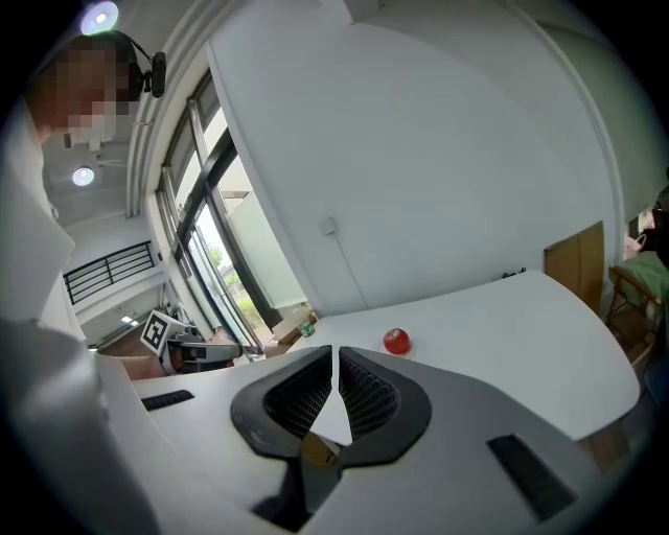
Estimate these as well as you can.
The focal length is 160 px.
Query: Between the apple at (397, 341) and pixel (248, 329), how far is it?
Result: around 232.5 cm
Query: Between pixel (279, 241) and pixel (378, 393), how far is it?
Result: around 99.4 cm
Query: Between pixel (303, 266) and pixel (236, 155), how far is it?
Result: around 145.8 cm
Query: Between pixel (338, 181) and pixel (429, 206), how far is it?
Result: around 44.5 cm
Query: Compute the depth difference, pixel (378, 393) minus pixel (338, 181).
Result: around -66.7 cm
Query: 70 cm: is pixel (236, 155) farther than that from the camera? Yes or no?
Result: yes
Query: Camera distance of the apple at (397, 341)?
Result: around 41.4 cm
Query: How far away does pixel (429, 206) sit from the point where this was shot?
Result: around 60.9 cm
